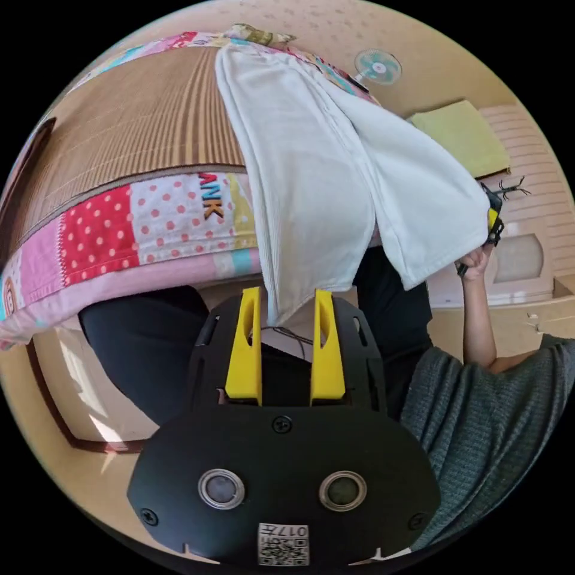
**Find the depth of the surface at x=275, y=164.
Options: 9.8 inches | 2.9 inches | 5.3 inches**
9.8 inches

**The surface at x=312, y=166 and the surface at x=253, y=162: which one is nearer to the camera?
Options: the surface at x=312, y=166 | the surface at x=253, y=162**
the surface at x=253, y=162

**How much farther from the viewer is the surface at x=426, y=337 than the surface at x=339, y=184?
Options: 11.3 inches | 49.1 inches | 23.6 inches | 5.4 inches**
5.4 inches

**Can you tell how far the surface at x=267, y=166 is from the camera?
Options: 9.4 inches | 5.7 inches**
9.4 inches

